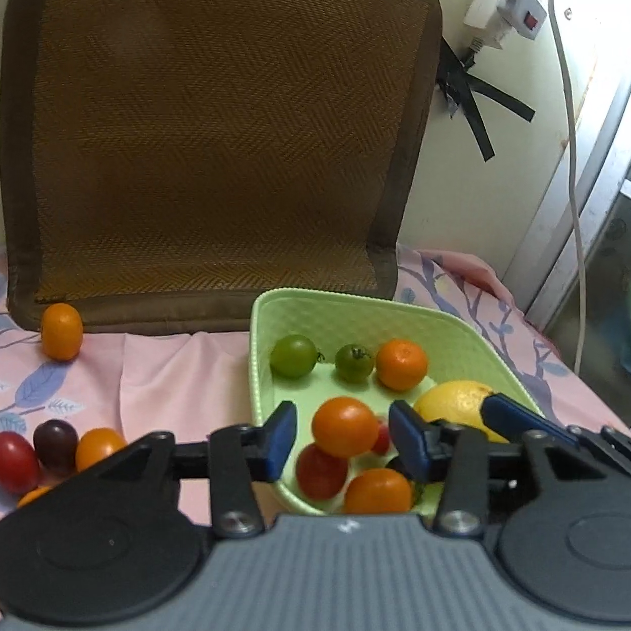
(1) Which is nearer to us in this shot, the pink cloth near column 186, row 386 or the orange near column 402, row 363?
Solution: I'd say the pink cloth.
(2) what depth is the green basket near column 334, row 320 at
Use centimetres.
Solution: The camera is 26.3 cm from the green basket near column 334, row 320.
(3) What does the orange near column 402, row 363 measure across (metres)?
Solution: Probably around 0.037 m.
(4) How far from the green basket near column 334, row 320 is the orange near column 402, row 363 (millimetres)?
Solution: The distance is about 56 mm.
